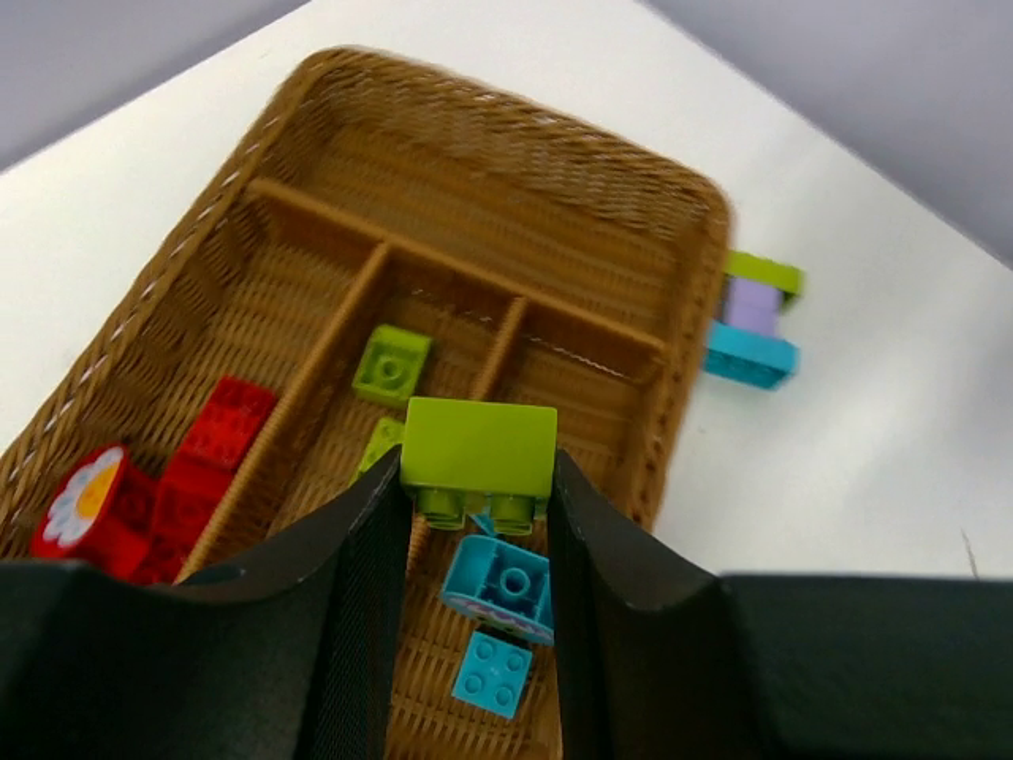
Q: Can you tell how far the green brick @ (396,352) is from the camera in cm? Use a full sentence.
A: The green brick @ (396,352) is at a depth of 36.0 cm.
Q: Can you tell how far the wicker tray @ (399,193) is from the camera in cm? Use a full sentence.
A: The z-distance from the camera to the wicker tray @ (399,193) is 42.2 cm.
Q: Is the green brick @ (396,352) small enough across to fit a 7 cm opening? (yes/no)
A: Yes
